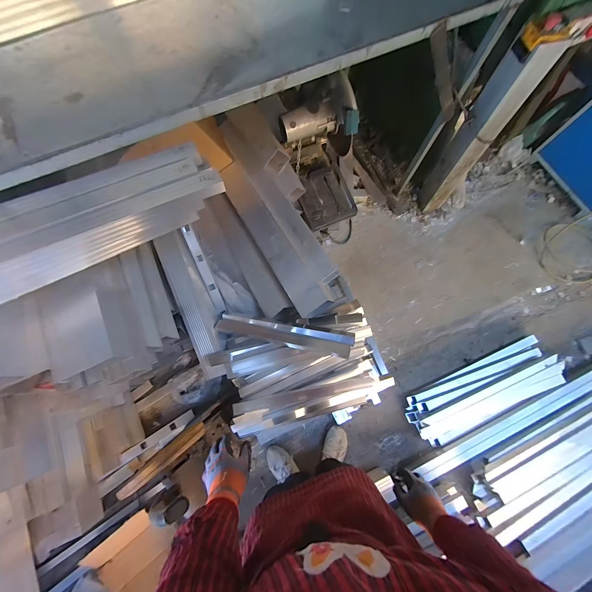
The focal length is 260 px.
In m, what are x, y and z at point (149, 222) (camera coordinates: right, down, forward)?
(-0.385, -0.192, 0.691)

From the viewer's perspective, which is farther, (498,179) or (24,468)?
(498,179)

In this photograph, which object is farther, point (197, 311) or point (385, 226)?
point (385, 226)

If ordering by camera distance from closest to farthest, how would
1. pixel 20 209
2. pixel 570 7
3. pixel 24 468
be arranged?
1. pixel 20 209
2. pixel 24 468
3. pixel 570 7

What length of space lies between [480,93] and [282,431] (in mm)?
1502

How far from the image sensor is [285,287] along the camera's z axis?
39.21 inches

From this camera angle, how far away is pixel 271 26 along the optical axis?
616mm

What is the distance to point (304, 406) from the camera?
122.1 cm

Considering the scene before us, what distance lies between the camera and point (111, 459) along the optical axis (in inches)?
38.97

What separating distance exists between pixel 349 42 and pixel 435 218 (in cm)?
107.7

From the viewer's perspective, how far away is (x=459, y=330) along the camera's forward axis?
1.28m

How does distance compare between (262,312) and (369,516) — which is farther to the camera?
(262,312)

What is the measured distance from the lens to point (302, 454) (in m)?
1.13

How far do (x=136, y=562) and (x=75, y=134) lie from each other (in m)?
1.46

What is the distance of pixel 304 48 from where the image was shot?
595 millimetres

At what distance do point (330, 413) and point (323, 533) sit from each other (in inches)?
32.27

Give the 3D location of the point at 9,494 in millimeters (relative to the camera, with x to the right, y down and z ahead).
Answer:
(-694, 482, 638)

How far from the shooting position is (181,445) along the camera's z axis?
0.66m

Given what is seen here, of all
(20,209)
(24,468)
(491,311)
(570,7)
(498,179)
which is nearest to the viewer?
(20,209)

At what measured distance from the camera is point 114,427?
0.99 metres

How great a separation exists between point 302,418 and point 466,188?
1.52 m

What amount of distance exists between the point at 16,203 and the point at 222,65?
52.4 cm

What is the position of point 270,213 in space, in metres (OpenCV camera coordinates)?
(-0.104, -0.329, 1.054)
